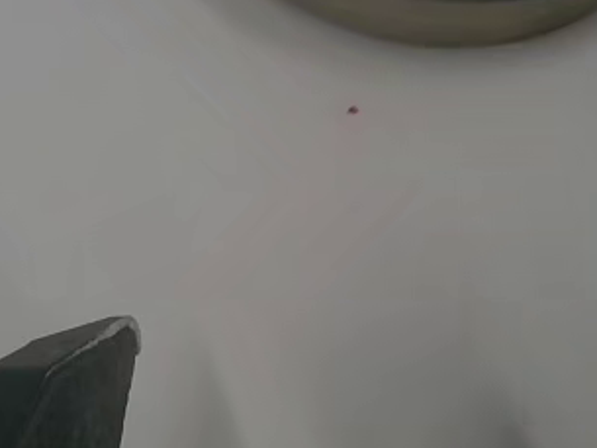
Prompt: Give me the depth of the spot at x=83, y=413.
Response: ~3 in

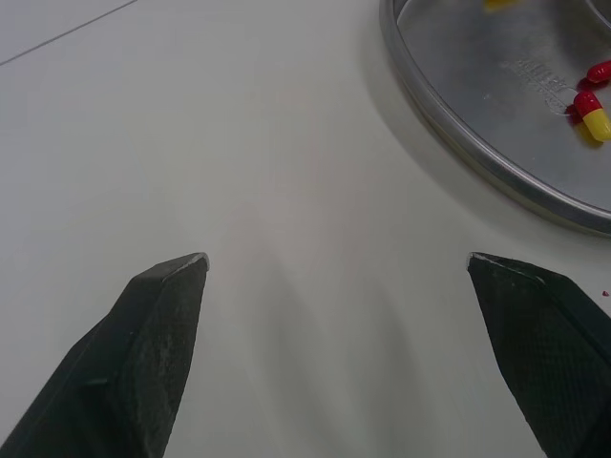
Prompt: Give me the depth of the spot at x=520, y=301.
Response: ~3 in

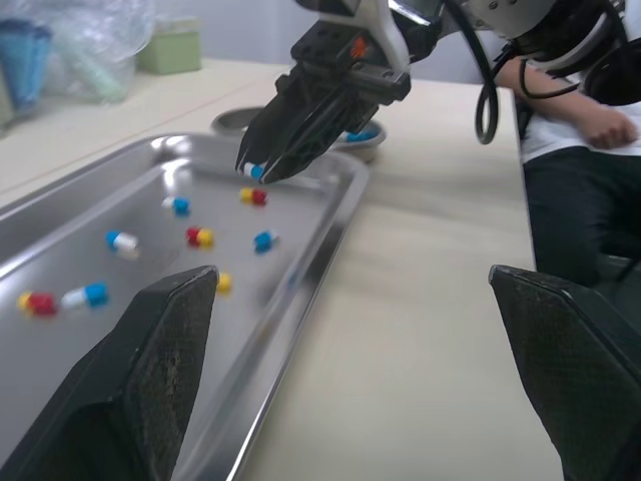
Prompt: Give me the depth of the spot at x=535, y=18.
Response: ~10 in

